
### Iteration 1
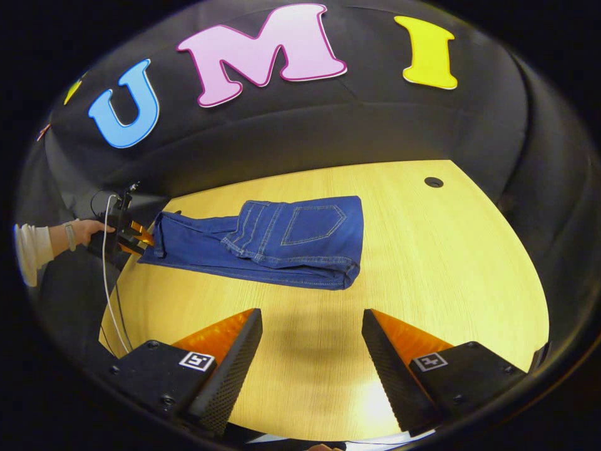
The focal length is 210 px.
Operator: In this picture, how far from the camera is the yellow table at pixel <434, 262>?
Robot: Looks like 29.0 centimetres.
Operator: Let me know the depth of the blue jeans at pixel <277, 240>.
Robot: Its depth is about 38.1 centimetres.
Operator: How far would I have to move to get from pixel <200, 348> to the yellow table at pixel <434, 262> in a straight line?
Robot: About 35.8 centimetres apart.

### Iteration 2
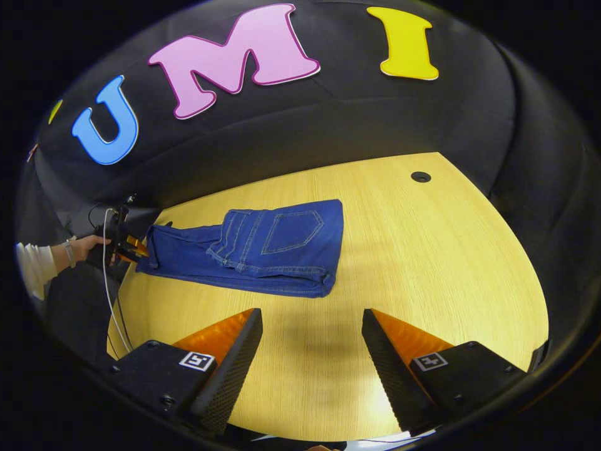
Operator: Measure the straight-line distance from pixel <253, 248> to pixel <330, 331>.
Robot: Estimated: 22.3 centimetres.
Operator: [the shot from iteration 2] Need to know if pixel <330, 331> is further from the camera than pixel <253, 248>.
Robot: no
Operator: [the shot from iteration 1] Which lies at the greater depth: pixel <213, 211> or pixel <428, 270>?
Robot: That would be pixel <213, 211>.
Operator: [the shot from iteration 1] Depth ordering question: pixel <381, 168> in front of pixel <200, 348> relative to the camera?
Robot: no
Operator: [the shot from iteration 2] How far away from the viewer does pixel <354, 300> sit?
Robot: Close to 28.4 centimetres.
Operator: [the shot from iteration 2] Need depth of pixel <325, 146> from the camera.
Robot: It's 51.8 centimetres away.
